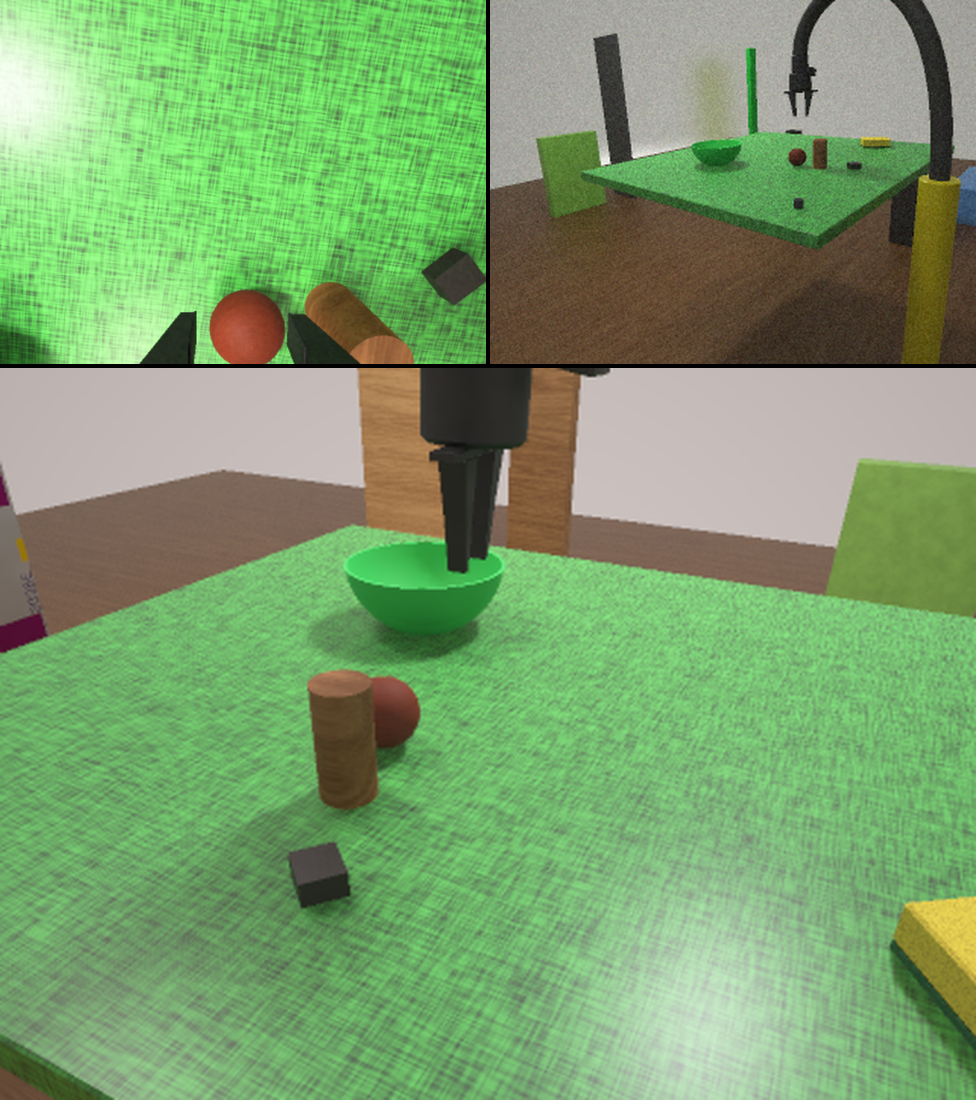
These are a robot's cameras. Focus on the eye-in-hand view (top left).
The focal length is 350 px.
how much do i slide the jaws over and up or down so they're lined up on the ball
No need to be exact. Jog 11 mm to the right and 49 mm down.
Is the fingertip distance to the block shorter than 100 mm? No.
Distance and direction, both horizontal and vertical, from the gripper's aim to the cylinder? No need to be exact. Correction is 77 mm to the right and 39 mm down.
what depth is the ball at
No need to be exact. About 235 mm from the camera.
